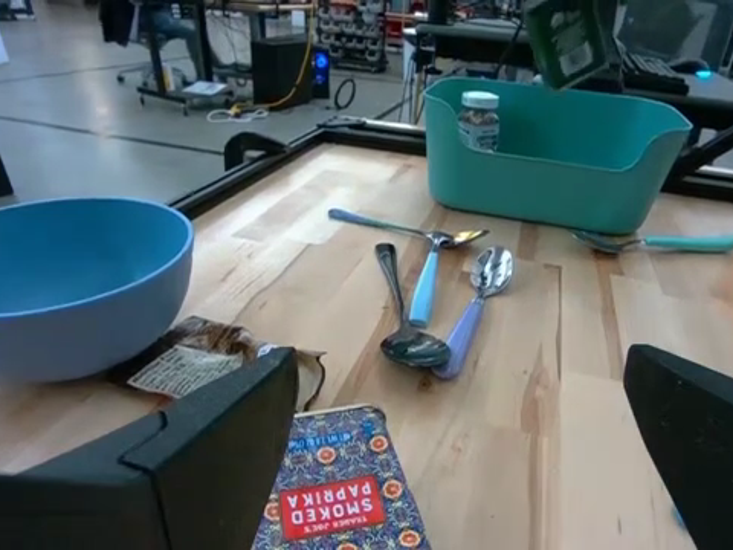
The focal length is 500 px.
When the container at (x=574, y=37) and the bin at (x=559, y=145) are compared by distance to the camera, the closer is the container.
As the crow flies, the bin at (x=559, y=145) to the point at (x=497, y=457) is 48.6 centimetres.
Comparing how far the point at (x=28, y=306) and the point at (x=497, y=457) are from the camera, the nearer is the point at (x=497, y=457).
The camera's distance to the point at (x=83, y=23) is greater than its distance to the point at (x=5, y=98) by 193.5 centimetres.
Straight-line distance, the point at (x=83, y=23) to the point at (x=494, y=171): 799.6 centimetres.
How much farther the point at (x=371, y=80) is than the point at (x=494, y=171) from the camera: 521.3 centimetres.
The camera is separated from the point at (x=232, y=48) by 507.0 centimetres.
